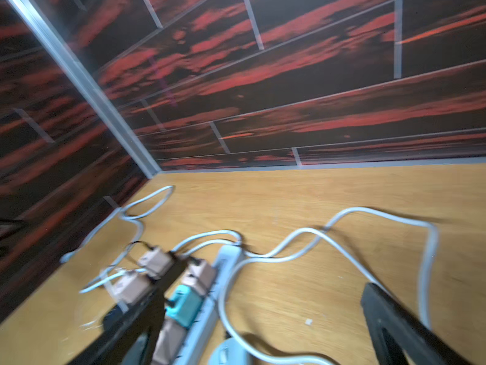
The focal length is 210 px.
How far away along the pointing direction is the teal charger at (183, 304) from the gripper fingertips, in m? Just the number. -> 0.126
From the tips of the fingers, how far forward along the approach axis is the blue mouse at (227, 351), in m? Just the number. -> 0.084
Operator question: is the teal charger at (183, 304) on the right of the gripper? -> No
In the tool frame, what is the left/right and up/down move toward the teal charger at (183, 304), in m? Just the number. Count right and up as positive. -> [-0.113, -0.193]
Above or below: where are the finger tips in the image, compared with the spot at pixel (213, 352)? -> Above
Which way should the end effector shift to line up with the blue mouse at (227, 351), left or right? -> left
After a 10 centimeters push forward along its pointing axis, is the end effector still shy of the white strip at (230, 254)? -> Yes
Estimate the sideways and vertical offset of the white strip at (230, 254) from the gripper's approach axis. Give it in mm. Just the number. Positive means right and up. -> [-59, -198]
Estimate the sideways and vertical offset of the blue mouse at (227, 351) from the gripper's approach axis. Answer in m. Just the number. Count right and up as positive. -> [-0.046, -0.220]
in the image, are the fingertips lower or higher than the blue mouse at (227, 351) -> Higher
